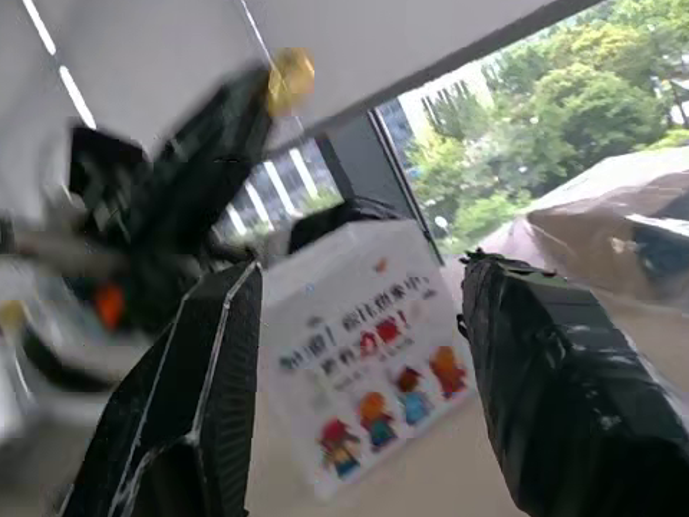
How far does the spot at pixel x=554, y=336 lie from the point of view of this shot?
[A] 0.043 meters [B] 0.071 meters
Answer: B
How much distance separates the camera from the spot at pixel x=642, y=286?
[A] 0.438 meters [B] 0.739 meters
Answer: A
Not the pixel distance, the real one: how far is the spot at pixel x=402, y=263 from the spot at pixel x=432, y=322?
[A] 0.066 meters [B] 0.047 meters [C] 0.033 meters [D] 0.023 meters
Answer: B
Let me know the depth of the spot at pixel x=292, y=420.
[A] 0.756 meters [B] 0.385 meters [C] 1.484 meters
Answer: B
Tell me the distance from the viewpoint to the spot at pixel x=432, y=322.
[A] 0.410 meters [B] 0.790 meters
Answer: A
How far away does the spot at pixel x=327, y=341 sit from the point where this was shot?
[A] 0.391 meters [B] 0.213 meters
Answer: A
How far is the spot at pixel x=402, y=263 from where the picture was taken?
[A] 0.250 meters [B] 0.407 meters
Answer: B
